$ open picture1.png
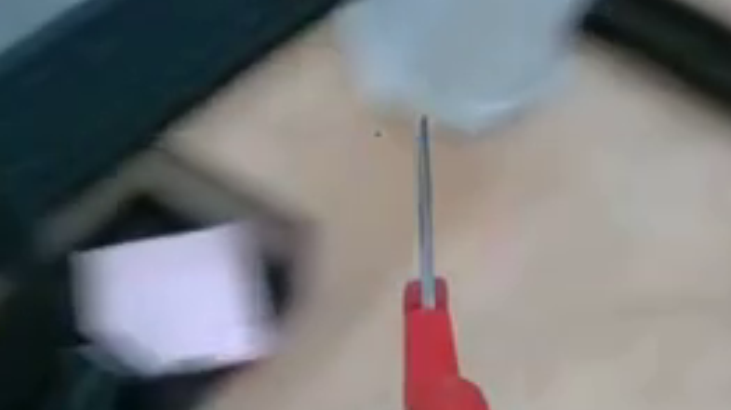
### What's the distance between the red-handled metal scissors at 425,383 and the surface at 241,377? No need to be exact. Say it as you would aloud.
Thirty-two centimetres

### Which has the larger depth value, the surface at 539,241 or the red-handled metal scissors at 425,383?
The surface at 539,241

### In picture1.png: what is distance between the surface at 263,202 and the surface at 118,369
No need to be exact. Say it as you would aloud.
Ten centimetres

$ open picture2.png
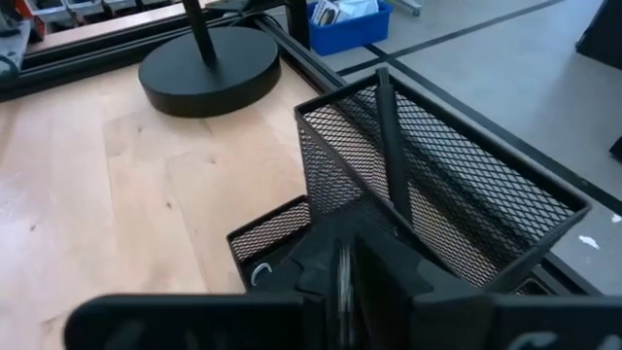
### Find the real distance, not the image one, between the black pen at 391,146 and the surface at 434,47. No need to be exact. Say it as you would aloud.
Two hundred twenty-six centimetres

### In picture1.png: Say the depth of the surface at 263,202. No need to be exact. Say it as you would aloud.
Forty-two centimetres

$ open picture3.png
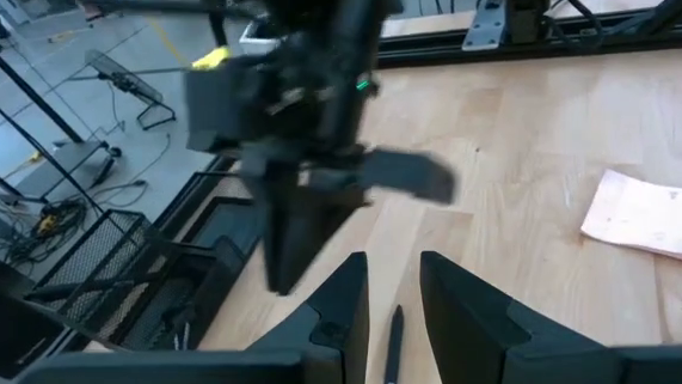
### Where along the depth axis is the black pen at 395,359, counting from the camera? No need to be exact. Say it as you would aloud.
Twenty-nine centimetres

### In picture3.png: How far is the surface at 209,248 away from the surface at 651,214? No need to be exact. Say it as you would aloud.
Thirty-nine centimetres

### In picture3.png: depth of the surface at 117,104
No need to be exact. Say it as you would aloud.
Three hundred thirty-nine centimetres

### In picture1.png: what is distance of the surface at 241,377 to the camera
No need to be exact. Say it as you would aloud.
Forty-two centimetres

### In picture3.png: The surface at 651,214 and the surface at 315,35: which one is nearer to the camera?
The surface at 315,35

